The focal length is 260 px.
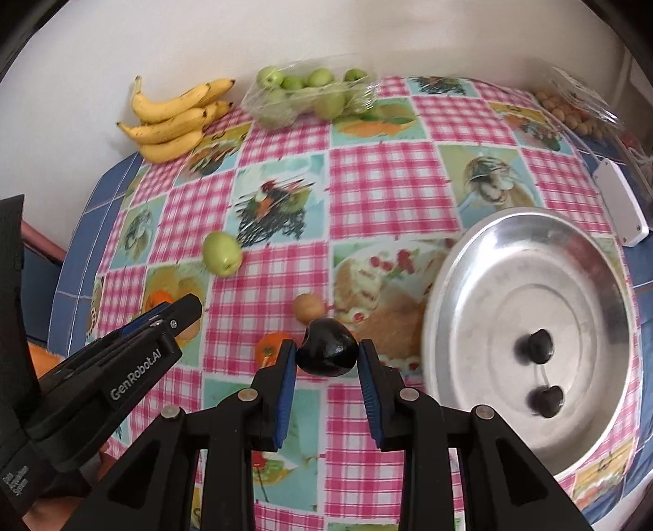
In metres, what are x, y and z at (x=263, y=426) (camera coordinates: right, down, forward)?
(-0.018, 0.046, 0.061)

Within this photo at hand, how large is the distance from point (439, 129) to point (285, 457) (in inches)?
15.05

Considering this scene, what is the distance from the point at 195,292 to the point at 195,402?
0.115 meters

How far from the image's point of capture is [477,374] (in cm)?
16.0

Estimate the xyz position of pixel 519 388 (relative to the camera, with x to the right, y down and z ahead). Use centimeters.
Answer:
(15.8, 9.7, 14.6)

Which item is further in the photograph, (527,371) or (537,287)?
(537,287)

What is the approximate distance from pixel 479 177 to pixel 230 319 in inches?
11.62

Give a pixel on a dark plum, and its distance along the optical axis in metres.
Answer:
(326, 348), 0.106 metres

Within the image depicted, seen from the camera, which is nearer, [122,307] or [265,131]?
[122,307]

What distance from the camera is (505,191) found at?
215mm

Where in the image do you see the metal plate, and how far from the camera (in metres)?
(472, 283), 0.186 metres

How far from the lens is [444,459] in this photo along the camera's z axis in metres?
0.043

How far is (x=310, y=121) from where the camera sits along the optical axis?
1.029 ft

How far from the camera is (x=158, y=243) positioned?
11.63 inches

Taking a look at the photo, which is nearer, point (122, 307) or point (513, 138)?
point (513, 138)

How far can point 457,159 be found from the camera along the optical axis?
242 mm

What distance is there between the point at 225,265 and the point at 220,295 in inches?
1.55

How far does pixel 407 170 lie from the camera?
248 millimetres

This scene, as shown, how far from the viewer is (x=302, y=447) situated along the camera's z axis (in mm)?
166
